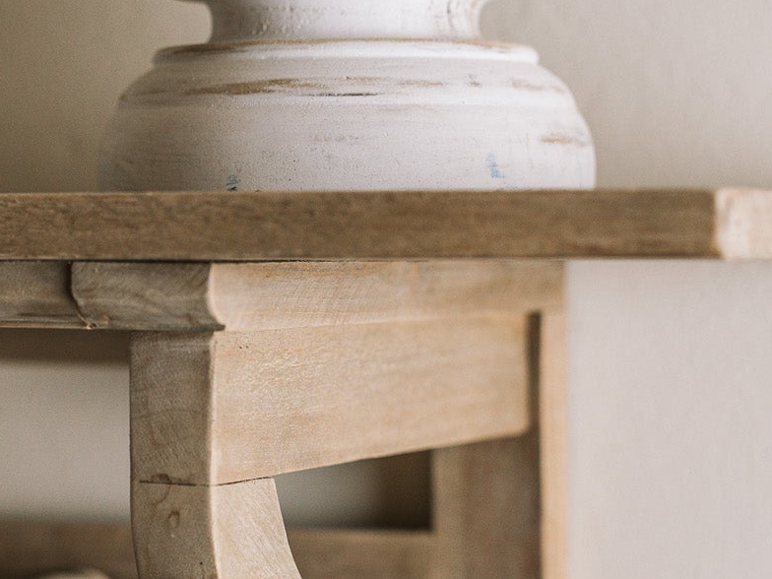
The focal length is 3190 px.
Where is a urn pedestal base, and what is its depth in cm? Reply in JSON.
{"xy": [346, 121], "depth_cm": 92.2}
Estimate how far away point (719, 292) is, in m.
1.128
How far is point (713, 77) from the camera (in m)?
1.115
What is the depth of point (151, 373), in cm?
89.9
